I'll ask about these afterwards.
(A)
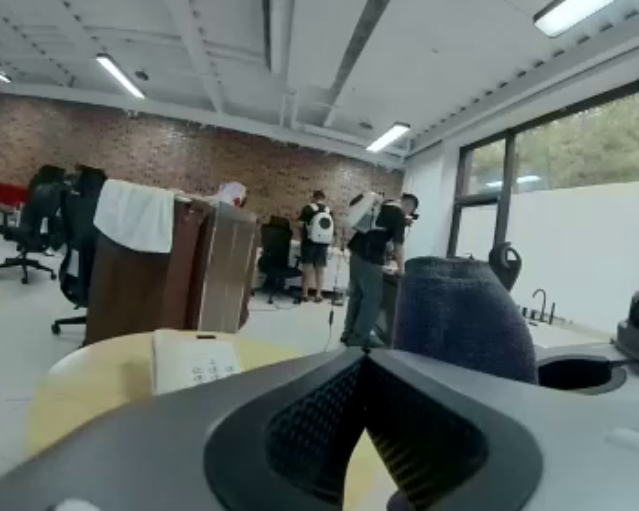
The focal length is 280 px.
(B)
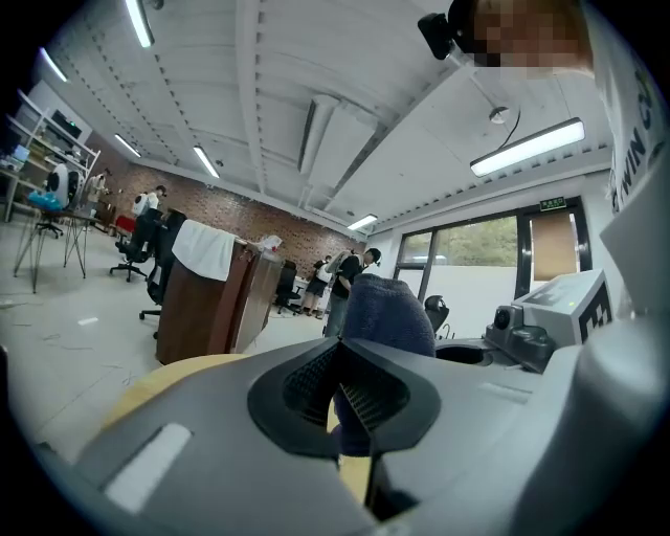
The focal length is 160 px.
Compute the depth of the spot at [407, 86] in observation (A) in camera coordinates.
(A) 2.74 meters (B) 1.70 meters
A
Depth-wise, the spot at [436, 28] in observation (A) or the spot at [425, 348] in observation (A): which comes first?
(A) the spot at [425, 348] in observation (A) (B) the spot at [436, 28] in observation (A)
A
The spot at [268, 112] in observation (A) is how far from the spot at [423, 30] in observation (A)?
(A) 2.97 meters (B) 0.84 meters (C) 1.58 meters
A
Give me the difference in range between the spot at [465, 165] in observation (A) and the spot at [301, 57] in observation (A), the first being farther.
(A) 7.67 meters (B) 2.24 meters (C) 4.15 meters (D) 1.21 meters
D
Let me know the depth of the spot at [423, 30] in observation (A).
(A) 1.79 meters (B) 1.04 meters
A
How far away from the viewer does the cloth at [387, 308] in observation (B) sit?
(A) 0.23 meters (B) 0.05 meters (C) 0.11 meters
C
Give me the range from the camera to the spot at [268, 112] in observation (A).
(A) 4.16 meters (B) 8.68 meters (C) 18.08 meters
A
